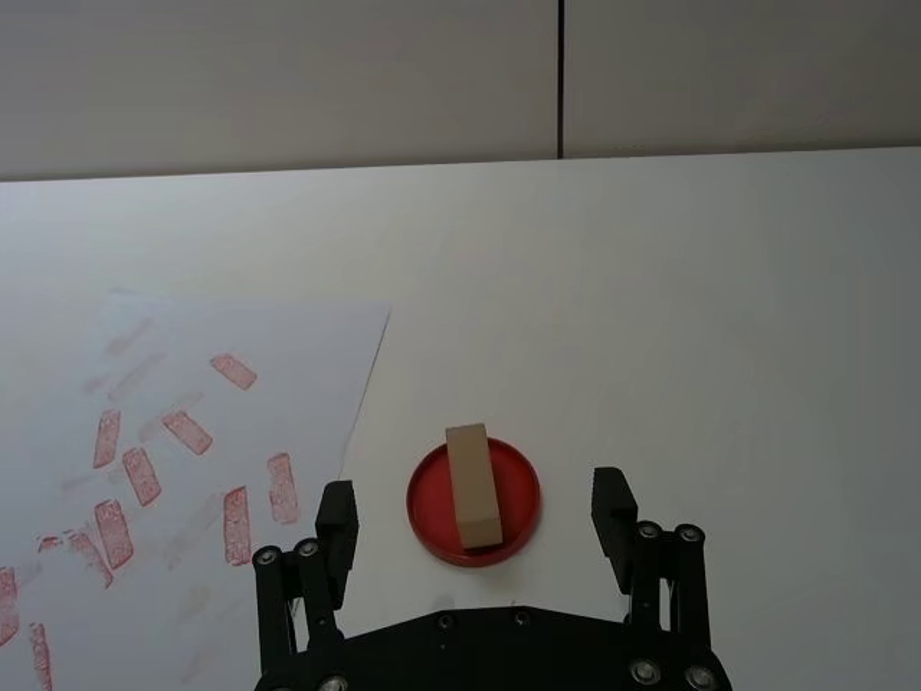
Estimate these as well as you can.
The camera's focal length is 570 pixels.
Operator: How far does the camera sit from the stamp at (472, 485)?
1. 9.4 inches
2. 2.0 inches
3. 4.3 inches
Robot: 1
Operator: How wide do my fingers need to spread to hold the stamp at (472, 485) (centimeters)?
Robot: 1.7 centimeters
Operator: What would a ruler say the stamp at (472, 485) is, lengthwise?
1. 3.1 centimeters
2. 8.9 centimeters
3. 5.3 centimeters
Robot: 3
